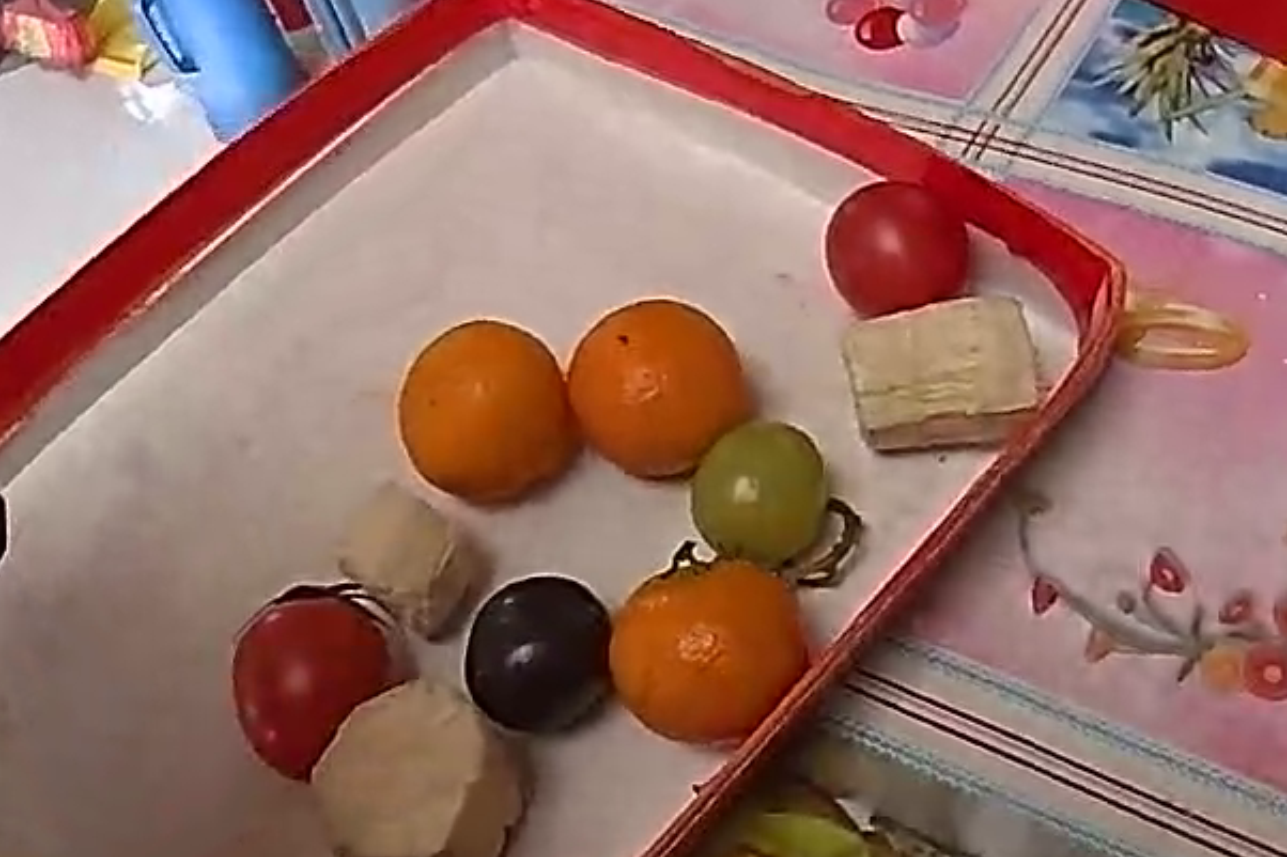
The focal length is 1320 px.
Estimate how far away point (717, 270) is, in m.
0.30
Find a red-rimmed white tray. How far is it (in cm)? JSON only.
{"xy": [533, 157], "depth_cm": 33.4}
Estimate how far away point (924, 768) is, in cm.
23.5
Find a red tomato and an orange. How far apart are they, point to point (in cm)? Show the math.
Red tomato: pixel (890, 244), depth ~ 26.8 cm
Orange: pixel (653, 379), depth ~ 25.3 cm
Difference in the image plane ~ 5.8 cm
Depth difference = 26.8 - 25.3 = 1.5 cm
Straight-line distance = sqrt(difference in the image plane**2 + depth difference**2) = sqrt(5.8**2 + 1.5**2) = 6.0 cm
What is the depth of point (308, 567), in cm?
27.4
